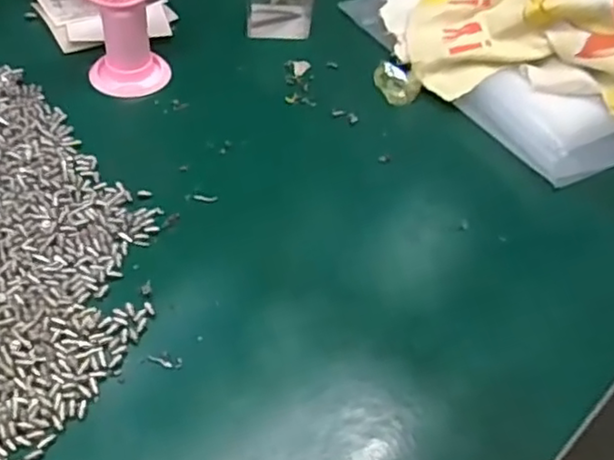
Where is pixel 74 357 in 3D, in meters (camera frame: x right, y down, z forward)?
(-0.136, 0.074, 0.361)

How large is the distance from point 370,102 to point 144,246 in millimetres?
227

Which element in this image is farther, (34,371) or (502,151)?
(502,151)

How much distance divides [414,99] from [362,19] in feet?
0.335

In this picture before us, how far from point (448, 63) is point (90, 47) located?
0.298 metres

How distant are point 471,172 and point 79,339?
307 millimetres

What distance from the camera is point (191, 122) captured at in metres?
0.509

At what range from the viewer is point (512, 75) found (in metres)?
0.543

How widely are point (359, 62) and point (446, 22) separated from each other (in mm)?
78

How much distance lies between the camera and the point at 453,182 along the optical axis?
503 millimetres

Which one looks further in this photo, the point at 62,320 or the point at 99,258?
the point at 99,258

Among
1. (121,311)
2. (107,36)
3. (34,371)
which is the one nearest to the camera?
(34,371)

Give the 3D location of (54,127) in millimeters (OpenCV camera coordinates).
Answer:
(-195, -79, 481)

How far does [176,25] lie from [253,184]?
199 millimetres

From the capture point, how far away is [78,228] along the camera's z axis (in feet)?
1.377

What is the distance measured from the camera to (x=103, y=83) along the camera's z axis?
52.7 cm

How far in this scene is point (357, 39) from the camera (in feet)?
1.944

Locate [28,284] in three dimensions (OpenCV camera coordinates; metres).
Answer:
(-0.173, 0.034, 0.383)

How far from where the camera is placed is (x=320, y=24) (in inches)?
23.80

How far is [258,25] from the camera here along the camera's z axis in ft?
1.962

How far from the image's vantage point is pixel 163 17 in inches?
22.92

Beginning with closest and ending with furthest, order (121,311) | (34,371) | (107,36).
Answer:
1. (34,371)
2. (121,311)
3. (107,36)

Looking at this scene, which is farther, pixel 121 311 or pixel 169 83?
pixel 169 83
